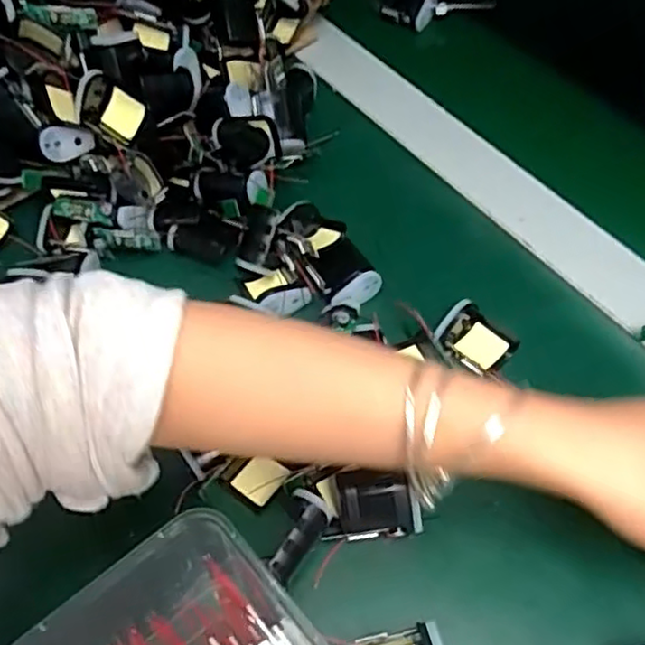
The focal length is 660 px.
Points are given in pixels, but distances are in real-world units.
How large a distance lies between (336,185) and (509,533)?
0.308 metres

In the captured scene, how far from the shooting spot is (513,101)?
55.8cm

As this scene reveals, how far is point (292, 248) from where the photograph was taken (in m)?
0.436

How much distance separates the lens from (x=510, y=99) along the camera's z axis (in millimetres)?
559

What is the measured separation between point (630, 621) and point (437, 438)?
148 mm

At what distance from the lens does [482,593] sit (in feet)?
1.044

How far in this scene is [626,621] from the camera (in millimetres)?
296

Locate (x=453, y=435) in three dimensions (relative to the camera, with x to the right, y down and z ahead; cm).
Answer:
(5.1, 4.4, 25.0)

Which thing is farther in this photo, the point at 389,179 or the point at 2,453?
the point at 389,179

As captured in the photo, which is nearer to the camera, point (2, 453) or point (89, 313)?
point (2, 453)

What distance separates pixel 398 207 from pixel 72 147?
232 mm

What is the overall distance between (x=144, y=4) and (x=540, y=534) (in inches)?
17.06

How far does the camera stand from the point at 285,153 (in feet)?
1.595

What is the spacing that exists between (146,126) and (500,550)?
34.9 cm

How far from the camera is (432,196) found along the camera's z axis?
498 millimetres

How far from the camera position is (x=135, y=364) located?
0.823ft

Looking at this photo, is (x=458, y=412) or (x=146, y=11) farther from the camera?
(x=146, y=11)

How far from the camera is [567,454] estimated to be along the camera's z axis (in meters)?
0.245

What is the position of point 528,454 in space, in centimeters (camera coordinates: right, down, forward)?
(7.9, 5.1, 24.5)

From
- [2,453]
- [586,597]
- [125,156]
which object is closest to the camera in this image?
[2,453]

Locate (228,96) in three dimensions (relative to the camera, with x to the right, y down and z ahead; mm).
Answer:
(-64, -155, 481)

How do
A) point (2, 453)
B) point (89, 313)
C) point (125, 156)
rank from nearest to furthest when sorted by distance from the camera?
point (2, 453), point (89, 313), point (125, 156)

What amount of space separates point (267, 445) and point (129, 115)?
0.290 meters
